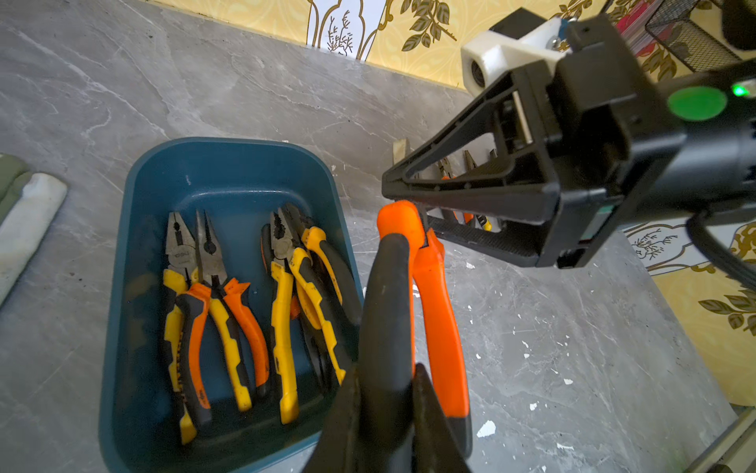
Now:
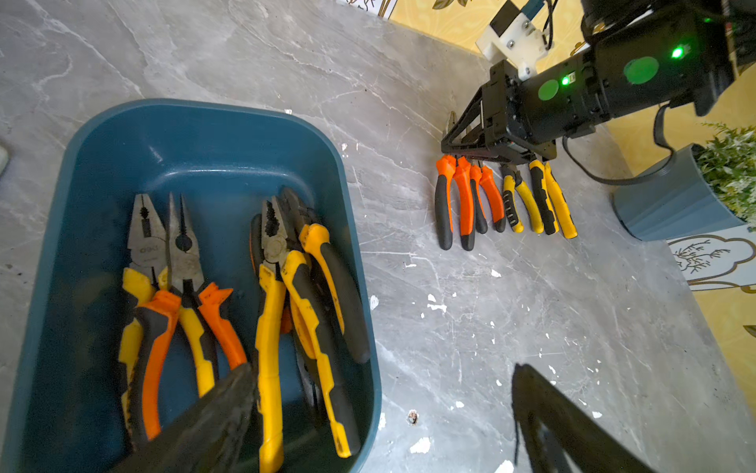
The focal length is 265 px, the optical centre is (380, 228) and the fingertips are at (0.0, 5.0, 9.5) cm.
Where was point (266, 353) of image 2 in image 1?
[280, 328]
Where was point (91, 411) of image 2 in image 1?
[147, 376]
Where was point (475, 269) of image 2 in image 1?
[452, 262]
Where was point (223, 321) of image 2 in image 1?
[244, 308]
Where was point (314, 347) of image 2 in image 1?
[319, 318]
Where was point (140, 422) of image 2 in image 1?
[189, 379]
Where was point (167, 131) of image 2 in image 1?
[192, 162]
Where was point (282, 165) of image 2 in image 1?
[284, 185]
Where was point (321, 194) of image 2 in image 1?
[317, 207]
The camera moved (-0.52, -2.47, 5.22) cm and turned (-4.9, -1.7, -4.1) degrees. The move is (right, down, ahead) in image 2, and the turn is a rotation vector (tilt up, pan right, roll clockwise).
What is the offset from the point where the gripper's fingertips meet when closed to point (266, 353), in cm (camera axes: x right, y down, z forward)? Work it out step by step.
In image 1: (280, 328)
Lens distortion: small
With the camera's turn undone = (280, 328) rotated by (4.9, 1.7, 4.1) degrees = (286, 295)
Parallax in y = 295 − 353 = -58 px
Pixels from centre = 295 − 228 = 67 px
Depth = (focal length × move down − pixels from centre × move ahead) / parallax = (265 × (-2.47) − 67 × 5.22) / (-58) = (-654.55 − 349.74) / (-58) = -1004.29 / (-58) = 17.3 cm
Right of the camera ≈ -7.5 cm
Down from the camera ≈ 7.6 cm
Offset = (right, down, depth) − fingertips = (-7.5, 7.6, 17.3) − (0.0, 5.0, 9.5) = (-7.5, 2.6, 7.8) cm
If I closed now, would that point be between the fingertips? no
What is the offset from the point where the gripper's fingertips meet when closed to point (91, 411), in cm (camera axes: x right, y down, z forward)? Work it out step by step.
In image 1: (147, 376)
Lens distortion: small
With the camera's turn undone = (147, 376) rotated by (4.9, 1.7, 4.1) degrees = (161, 329)
Parallax in y = 329 − 411 = -82 px
Pixels from centre = 329 − 228 = 101 px
Depth = (focal length × move down − pixels from centre × move ahead) / parallax = (265 × (-2.47) − 101 × 5.22) / (-82) = (-654.55 − 527.22) / (-82) = -1181.77 / (-82) = 14.4 cm
Right of the camera ≈ -15.8 cm
Down from the camera ≈ 9.4 cm
Offset = (right, down, depth) − fingertips = (-15.8, 9.4, 14.4) − (0.0, 5.0, 9.5) = (-15.8, 4.4, 4.9) cm
If I closed now, would that point be between the fingertips? no
